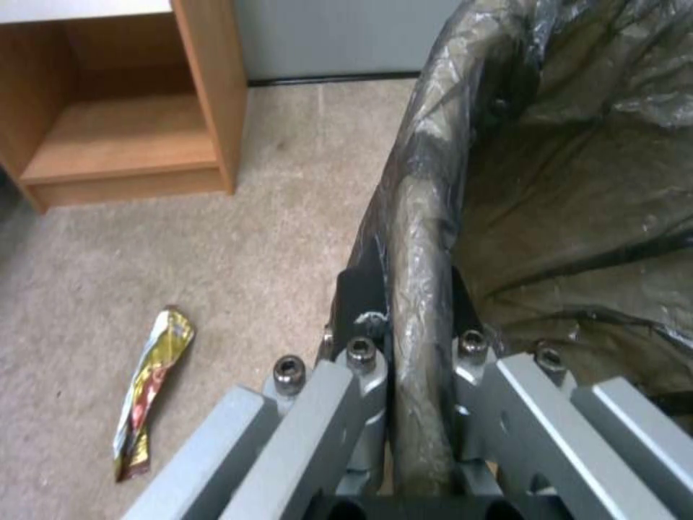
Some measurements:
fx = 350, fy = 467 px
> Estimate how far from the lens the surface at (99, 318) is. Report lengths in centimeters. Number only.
57.7
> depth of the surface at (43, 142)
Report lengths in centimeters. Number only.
70.0
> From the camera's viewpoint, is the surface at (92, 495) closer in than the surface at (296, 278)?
yes
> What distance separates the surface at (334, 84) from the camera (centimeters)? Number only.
89.6
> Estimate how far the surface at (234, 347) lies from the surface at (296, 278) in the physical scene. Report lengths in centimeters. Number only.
13.3
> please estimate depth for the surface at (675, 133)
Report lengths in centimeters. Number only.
18.4
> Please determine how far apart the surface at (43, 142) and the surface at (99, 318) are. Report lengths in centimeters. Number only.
34.9
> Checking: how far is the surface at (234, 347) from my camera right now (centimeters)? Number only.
54.6
